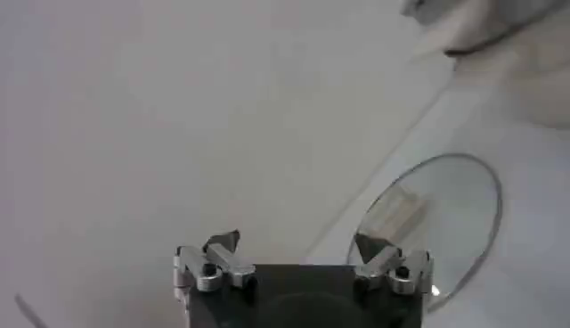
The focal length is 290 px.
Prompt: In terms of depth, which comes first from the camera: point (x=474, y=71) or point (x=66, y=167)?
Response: Point (x=474, y=71)

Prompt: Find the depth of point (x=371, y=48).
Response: 24.4 inches

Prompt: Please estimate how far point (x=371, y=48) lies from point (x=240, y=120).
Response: 12.8 inches

